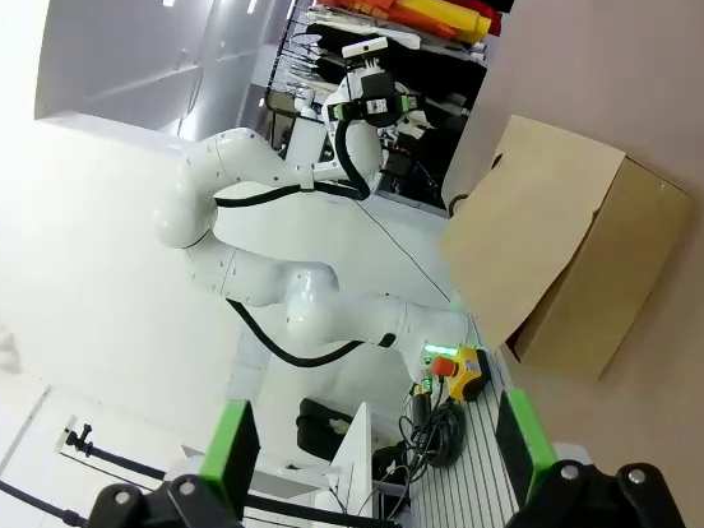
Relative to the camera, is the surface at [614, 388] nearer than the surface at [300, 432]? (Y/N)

Y

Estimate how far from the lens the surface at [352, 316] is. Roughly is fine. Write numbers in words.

Ninety-one centimetres

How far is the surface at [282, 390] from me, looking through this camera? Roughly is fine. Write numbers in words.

Two hundred thirty-nine centimetres

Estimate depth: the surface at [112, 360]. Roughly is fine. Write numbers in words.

Two hundred thirty-seven centimetres

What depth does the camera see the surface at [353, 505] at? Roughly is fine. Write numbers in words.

One hundred twelve centimetres

